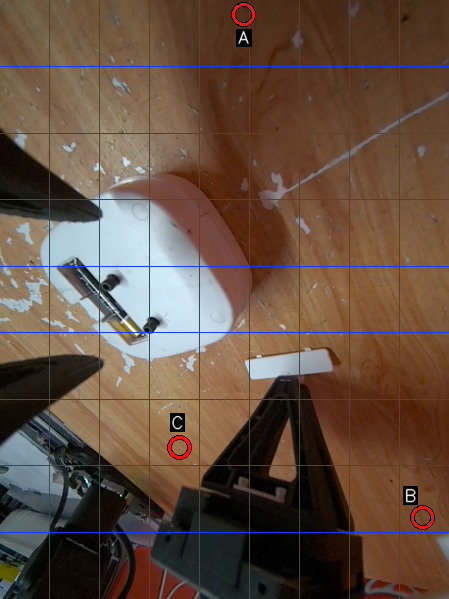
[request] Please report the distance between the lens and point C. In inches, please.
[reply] Around 11.8 inches
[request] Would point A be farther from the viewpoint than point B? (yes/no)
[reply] No
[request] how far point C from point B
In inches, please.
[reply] Around 9.4 inches
